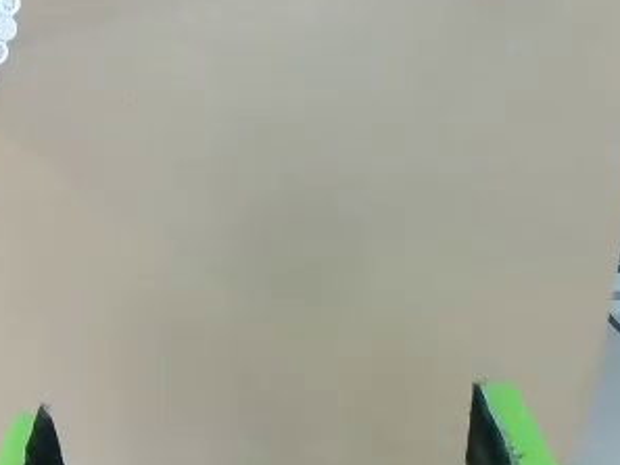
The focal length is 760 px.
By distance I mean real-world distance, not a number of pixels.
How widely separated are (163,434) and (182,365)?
0.131 ft

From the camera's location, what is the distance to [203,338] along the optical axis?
359 mm

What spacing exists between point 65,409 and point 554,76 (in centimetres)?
28.9

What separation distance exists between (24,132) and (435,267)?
203mm

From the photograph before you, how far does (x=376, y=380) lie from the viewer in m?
0.367

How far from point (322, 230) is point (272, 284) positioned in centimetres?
3.5

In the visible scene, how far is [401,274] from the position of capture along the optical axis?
35.6 centimetres

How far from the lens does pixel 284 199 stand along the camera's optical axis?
0.345 metres

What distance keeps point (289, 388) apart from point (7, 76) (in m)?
0.201

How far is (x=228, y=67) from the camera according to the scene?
331mm

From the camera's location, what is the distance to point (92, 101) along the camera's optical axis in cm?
33.2

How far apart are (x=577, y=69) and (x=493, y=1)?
5.2cm

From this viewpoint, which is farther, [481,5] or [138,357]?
[138,357]

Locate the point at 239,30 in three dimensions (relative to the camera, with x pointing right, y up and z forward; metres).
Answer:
(-0.031, 0.090, 0.328)

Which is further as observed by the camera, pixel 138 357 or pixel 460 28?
pixel 138 357

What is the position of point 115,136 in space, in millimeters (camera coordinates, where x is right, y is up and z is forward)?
(-88, 43, 336)

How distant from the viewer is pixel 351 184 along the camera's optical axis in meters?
0.345

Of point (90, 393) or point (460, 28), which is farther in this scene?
point (90, 393)

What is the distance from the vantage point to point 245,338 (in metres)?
0.360

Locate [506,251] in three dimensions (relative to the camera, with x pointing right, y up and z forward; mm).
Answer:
(94, -10, 356)

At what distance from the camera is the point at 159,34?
32.7cm
